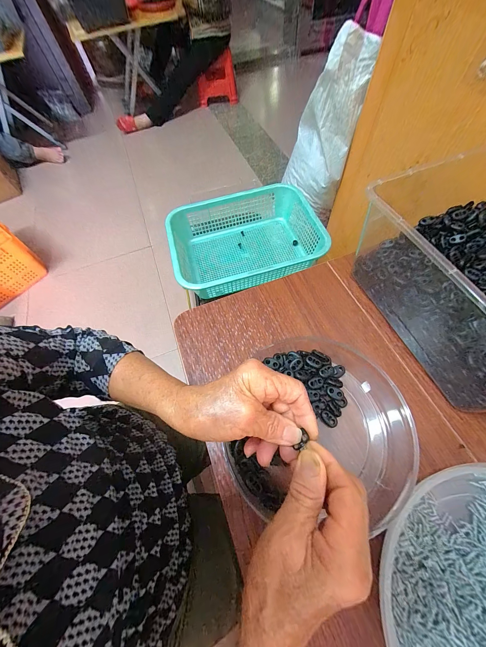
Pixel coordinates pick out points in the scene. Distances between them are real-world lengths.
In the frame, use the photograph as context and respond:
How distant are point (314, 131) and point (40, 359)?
38.10 inches

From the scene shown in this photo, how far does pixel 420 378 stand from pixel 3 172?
263.5 cm

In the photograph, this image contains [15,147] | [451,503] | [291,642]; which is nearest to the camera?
[291,642]

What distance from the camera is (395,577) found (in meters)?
0.215

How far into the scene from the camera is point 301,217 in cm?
72.3

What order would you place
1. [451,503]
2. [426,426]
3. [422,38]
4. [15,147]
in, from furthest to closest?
[15,147] → [422,38] → [426,426] → [451,503]

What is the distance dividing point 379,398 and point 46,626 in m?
0.354

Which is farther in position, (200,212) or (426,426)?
(200,212)

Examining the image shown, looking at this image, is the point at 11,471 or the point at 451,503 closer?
the point at 11,471

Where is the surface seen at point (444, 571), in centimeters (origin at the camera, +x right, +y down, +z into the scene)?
(17.6, 21.7, 20.9)

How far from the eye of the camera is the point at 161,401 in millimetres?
210

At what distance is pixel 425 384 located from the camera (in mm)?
322

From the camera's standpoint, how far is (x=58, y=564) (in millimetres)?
174

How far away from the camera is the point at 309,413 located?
0.655ft

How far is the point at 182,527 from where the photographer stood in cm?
30.5

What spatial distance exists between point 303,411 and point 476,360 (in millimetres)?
218

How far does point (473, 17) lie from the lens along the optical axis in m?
0.395

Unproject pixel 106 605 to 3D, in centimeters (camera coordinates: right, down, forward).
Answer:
(-10.3, 21.2, 17.9)

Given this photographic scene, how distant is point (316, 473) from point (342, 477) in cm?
1.9

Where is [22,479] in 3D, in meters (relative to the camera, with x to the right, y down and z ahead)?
(-0.159, 0.112, 0.172)

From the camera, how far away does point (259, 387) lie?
18.6 centimetres

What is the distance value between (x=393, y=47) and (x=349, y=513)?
86.7cm
